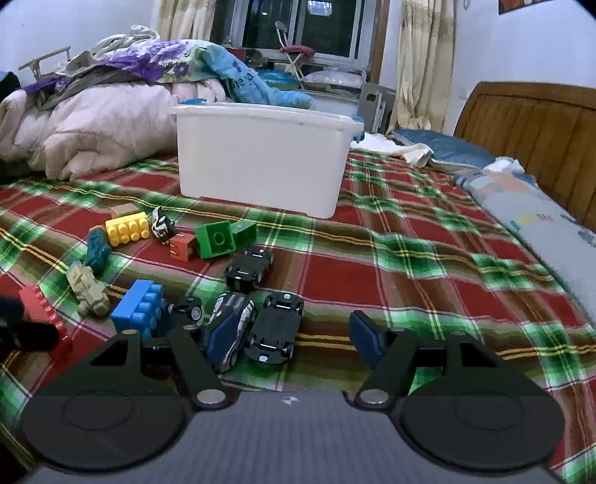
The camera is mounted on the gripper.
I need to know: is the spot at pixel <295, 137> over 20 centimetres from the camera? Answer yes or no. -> Yes.
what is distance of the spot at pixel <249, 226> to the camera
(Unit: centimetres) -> 29.2 centimetres.
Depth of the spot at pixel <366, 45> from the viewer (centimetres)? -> 215.9 centimetres.
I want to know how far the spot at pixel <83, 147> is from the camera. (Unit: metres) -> 0.411 metres.
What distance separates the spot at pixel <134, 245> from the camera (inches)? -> 10.3 inches.
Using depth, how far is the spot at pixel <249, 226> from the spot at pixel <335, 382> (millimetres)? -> 184 millimetres.
